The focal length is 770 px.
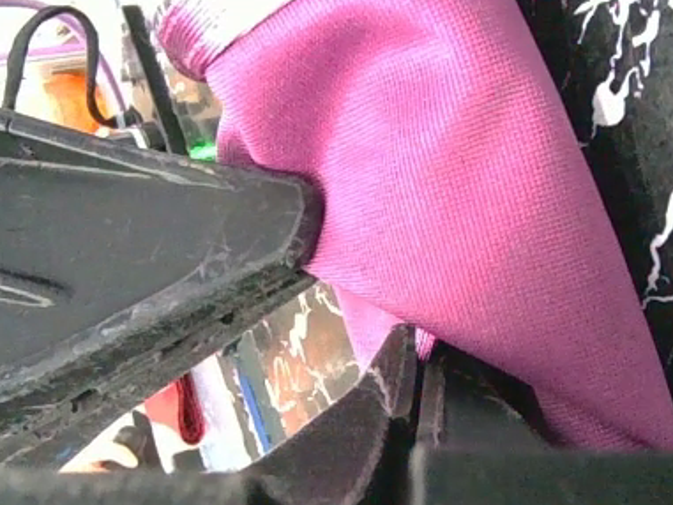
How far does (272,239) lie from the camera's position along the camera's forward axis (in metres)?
0.104

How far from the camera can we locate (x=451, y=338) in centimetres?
10.1

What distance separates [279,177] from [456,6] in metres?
0.033

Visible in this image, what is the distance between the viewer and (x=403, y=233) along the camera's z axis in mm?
100

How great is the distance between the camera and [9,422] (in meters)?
0.108

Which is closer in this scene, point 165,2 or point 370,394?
point 370,394

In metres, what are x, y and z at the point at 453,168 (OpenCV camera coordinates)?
(0.015, -0.011, 0.097)

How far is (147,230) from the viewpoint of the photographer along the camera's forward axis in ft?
0.361

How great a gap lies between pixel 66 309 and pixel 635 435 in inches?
3.00

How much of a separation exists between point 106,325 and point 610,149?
0.070 metres

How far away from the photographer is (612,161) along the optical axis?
0.099 metres

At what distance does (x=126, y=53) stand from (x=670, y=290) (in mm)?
436

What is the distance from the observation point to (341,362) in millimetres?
245

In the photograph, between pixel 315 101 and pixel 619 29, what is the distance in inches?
1.62

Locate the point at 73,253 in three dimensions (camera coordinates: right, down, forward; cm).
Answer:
(-3.5, 0.0, 11.2)

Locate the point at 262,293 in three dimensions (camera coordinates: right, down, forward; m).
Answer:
(-0.010, 0.006, 0.110)

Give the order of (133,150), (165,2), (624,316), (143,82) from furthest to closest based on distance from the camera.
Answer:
(143,82)
(165,2)
(133,150)
(624,316)

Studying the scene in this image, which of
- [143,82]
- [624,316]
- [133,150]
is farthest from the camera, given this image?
[143,82]

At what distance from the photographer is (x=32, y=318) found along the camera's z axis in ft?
0.355

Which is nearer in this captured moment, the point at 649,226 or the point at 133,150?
the point at 649,226

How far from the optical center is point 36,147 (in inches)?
4.73

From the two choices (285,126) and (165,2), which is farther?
(165,2)

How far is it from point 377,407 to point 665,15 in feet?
0.195
